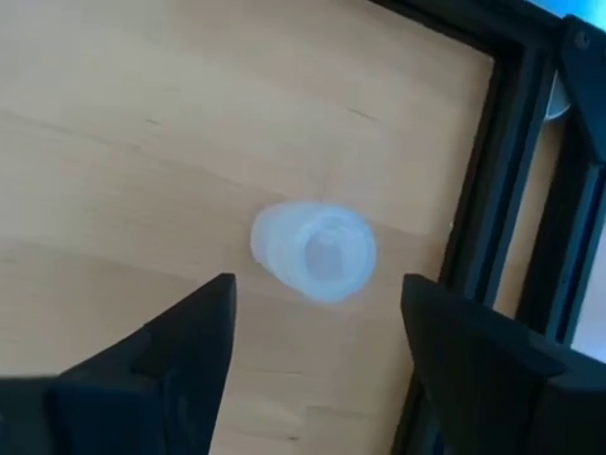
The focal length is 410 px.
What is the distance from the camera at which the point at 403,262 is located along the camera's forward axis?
0.212 m

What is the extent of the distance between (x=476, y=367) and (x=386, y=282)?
0.135 meters

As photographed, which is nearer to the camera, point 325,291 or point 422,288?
point 422,288

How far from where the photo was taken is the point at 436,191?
215 millimetres

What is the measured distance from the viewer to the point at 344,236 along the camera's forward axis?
0.134m

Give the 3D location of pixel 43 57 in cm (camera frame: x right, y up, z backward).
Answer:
(-10.4, 6.8, -15.8)

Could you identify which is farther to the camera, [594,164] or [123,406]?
[594,164]

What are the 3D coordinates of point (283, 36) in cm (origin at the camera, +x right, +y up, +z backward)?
(-0.9, 8.7, -18.7)

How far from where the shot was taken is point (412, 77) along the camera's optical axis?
0.208m

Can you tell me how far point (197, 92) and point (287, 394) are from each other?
5.74 inches

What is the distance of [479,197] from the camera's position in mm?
212

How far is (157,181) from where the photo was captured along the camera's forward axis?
6.83 inches

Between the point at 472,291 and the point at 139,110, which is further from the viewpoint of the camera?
the point at 472,291

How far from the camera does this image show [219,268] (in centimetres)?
18.4

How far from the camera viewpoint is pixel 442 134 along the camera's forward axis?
8.45 inches

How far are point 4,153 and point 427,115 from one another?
192 millimetres

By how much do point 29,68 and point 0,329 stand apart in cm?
10.5

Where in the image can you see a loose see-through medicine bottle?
(312, 250)
